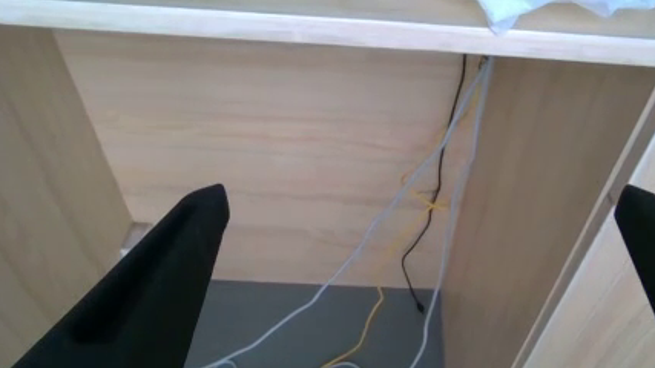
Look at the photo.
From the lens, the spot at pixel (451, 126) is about 955 millimeters away.
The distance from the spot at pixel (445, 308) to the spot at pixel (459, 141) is 445 millimeters.
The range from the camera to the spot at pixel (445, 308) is 1205 millimeters.
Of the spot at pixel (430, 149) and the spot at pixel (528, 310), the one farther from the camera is the spot at pixel (430, 149).
